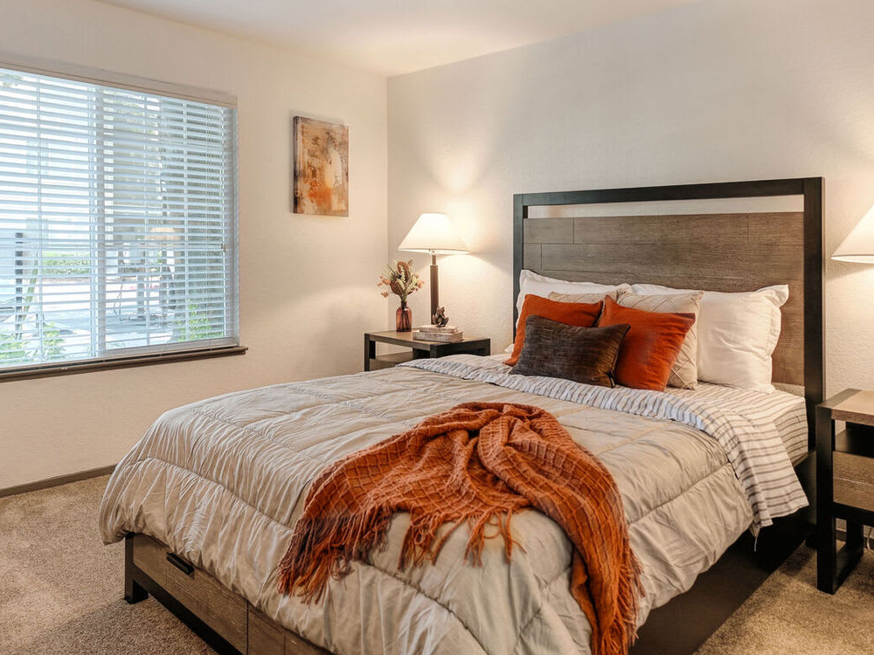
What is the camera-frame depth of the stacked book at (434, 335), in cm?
432.0
